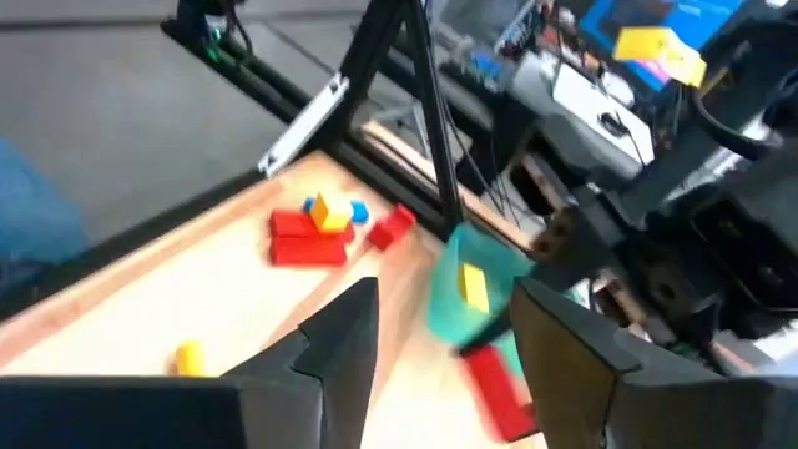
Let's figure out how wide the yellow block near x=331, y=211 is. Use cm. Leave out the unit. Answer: 4.2
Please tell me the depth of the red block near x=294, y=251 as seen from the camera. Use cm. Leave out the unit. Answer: 39.4
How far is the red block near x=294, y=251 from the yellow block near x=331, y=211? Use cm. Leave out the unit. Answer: 5.4
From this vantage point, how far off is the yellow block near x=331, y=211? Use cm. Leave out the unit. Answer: 41.2
